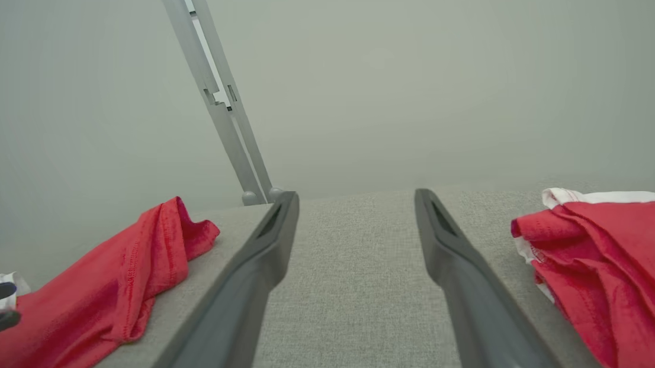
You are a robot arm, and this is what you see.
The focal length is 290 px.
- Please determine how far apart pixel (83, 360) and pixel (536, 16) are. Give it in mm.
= 777
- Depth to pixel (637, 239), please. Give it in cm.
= 16.7
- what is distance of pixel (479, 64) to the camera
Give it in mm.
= 546
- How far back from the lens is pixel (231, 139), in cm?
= 71.3
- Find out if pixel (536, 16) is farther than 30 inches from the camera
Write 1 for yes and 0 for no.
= 0
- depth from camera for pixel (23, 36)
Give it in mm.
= 638
